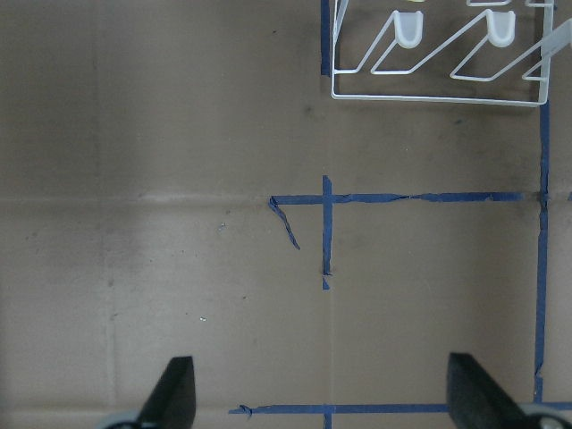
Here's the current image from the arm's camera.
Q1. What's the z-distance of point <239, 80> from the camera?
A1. 0.452 meters

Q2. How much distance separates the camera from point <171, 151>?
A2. 0.458 meters

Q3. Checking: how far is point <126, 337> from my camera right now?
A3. 0.470 meters

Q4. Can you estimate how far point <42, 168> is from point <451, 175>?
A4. 0.455 meters

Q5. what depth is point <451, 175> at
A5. 0.455 meters

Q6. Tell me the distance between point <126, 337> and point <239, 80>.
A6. 0.315 meters

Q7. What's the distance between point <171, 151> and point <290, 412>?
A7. 0.325 meters

